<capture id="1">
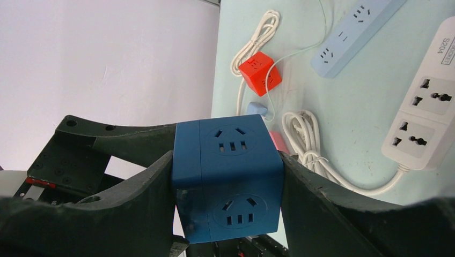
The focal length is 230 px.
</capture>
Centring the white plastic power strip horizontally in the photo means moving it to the left.
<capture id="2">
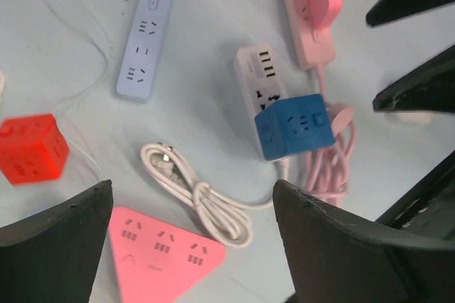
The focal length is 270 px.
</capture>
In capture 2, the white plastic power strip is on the left.
